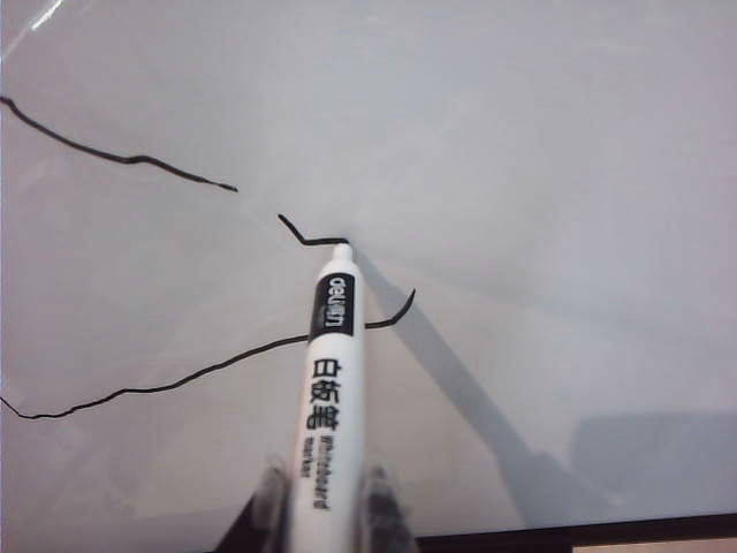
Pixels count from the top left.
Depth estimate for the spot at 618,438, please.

225 millimeters

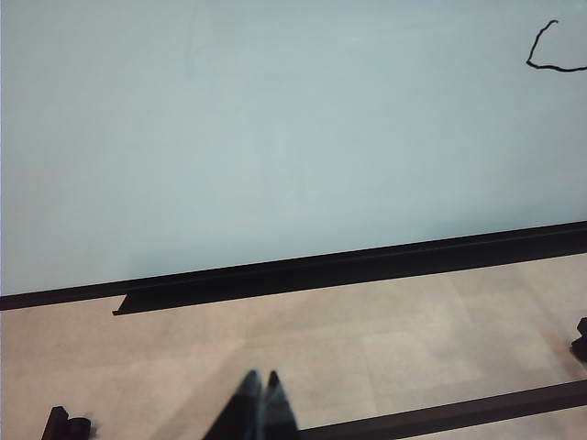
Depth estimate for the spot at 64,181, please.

352 millimeters

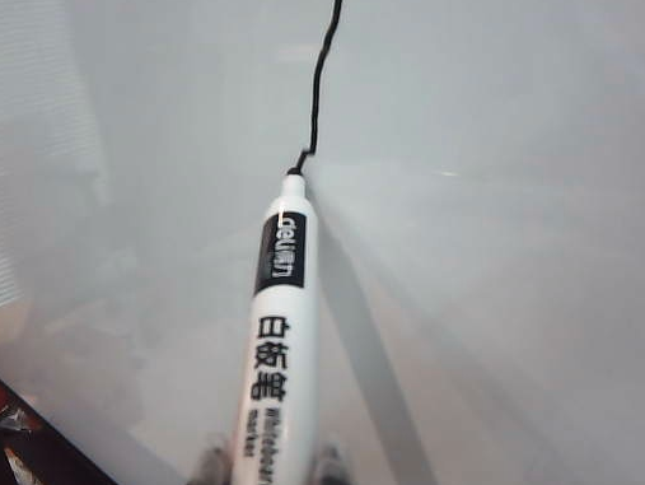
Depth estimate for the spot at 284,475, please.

86 millimeters

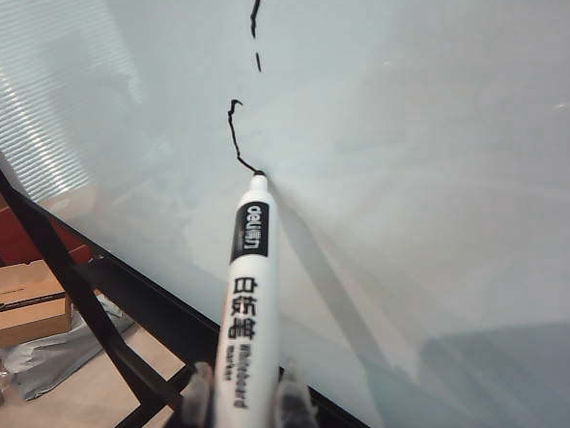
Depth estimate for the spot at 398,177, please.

129 millimeters

